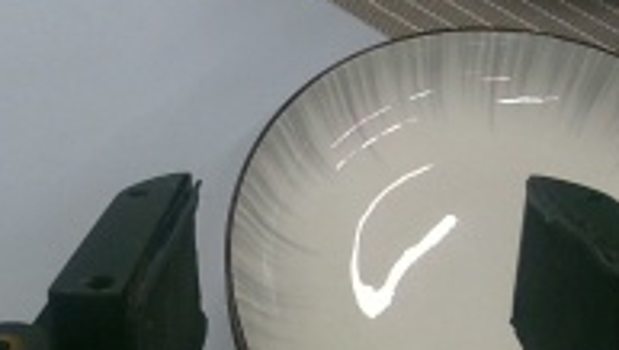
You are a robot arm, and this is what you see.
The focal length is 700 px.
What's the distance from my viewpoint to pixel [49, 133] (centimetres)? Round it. 26 cm
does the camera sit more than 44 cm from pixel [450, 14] No
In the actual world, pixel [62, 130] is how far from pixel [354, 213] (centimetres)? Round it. 11 cm
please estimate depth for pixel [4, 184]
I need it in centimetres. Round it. 24 cm
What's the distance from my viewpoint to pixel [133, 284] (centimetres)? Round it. 8 cm
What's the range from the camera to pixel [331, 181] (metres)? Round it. 0.23 m
